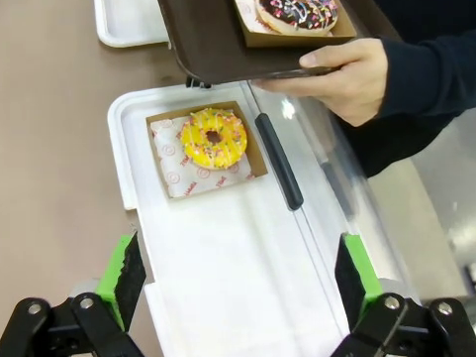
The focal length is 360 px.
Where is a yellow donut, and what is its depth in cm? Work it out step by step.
Position in the image: (215, 135)
Edges: (181, 135), (247, 141)
Size in pixels = sqrt((247 - 181)^2 + (141 - 135)^2) = 66 px
Real size: about 9.4 cm
Distance from the camera = focal length * real size / size in pixels = 360 * 9.4 / 66 = 51.3 cm
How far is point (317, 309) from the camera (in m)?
0.434
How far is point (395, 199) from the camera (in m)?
1.604
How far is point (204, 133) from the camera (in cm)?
50.4
